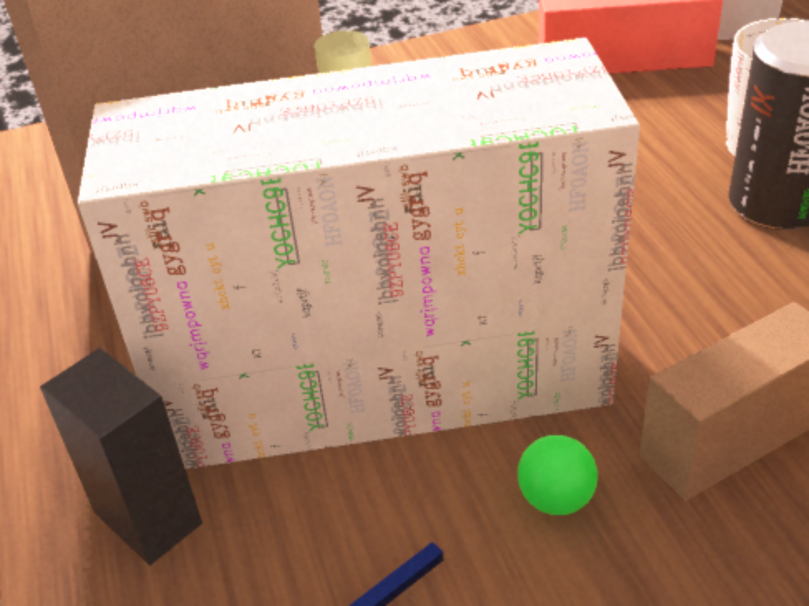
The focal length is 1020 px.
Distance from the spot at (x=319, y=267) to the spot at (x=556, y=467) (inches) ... 6
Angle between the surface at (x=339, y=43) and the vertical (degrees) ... 90
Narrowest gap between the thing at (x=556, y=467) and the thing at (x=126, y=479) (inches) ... 6
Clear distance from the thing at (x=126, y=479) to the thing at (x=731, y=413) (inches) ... 9
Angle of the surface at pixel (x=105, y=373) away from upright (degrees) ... 90
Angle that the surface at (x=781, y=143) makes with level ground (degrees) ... 90
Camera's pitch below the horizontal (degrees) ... 42
